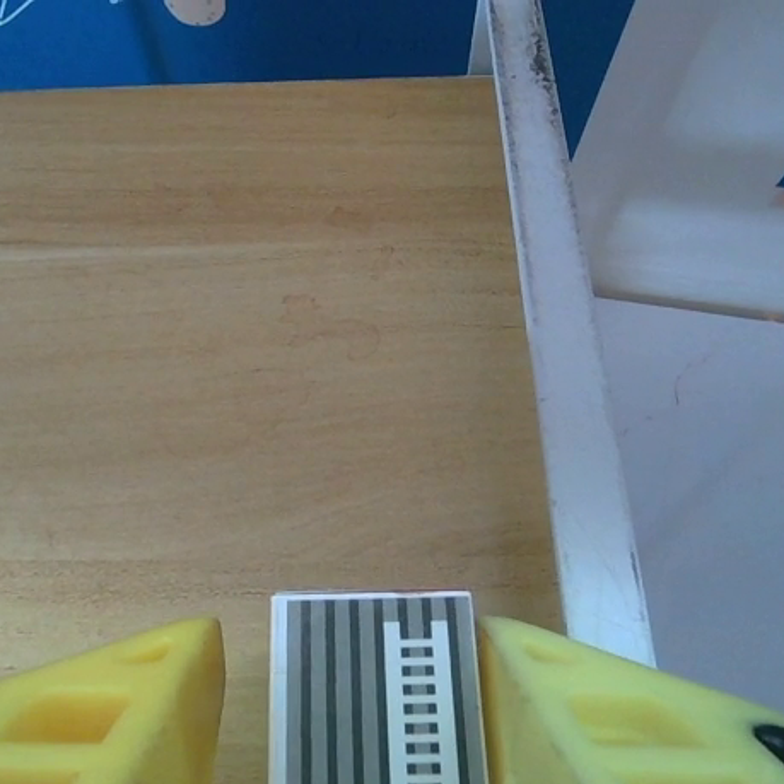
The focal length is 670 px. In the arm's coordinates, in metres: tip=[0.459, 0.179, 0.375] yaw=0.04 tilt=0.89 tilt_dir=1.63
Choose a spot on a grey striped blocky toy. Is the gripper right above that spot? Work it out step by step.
Grey striped blocky toy: pixel (373, 702)
Spot straight below the gripper: (347, 649)
Error right in the image ≈ 0.004 m
Error up in the image ≈ -0.007 m
Image right, in the arm's axes = (cos(yaw), sin(yaw)) = (cos(0.04), sin(0.04)) = (0.999, 0.040)
Image up, in the arm's axes = (-sin(yaw), cos(yaw)) = (-0.040, 0.999)
Move = error right × image right + error up × image up = 0.004 × (0.999, 0.040) + (-0.007) × (-0.040, 0.999) = (0.004, -0.007) m
Goal = tip + move = (0.459, 0.179) + (0.004, -0.007) = (0.463, 0.172) m
Distance to move = √(0.004² + (-0.007)²) = 0.008 m
Lined up (within 0.02 m)? 0.008 < 0.02, so yes
